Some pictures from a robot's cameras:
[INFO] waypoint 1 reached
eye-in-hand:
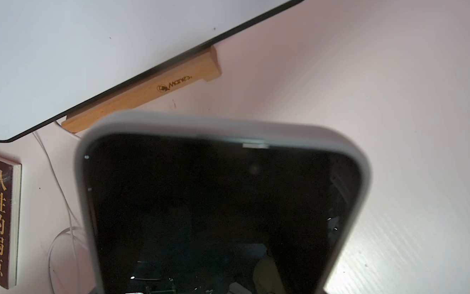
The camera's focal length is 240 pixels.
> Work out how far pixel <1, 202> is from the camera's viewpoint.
34.9 centimeters
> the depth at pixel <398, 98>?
23.4 centimeters
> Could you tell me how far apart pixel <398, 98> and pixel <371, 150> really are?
4.6 centimeters
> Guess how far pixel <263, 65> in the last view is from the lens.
26.0 centimeters
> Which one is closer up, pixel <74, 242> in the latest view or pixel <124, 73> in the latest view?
Pixel <124, 73> in the latest view
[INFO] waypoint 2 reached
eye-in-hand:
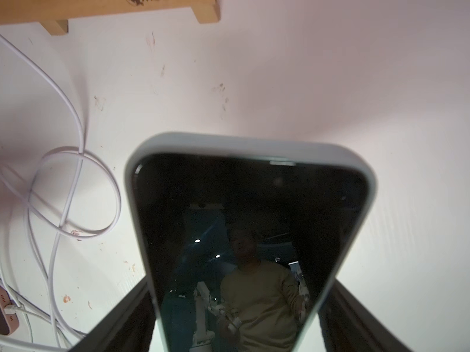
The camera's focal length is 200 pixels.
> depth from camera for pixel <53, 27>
18.8 centimeters
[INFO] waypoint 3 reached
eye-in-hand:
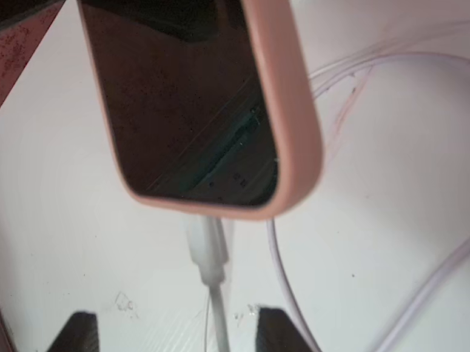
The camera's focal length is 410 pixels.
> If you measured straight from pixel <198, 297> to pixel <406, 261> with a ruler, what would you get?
13.0 centimeters
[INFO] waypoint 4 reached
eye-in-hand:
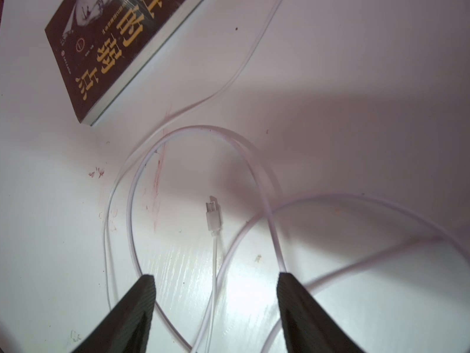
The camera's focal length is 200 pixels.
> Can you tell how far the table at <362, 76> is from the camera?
14.0 centimeters
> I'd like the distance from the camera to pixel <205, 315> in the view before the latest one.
28.4 centimeters
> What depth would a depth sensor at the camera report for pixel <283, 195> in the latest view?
15.1 centimeters
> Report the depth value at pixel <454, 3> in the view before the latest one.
25.7 centimeters
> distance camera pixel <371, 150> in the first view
24.0 centimeters
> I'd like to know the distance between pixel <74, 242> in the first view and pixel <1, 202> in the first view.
16.0 centimeters
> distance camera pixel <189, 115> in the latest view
17.8 centimeters
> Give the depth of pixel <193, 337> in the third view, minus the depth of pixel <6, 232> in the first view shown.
-6.3 centimeters
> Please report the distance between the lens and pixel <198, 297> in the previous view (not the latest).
29.1 centimeters
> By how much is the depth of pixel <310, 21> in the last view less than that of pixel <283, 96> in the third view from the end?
2.6 centimeters
